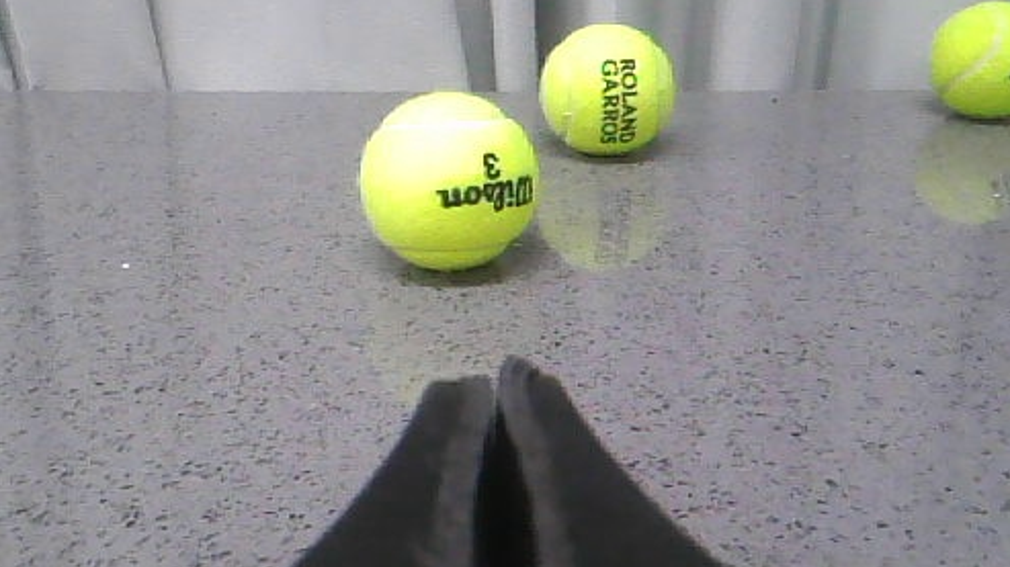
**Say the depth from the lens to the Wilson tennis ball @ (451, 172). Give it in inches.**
14.0 inches

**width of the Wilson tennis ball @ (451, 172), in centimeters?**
6.6 centimeters

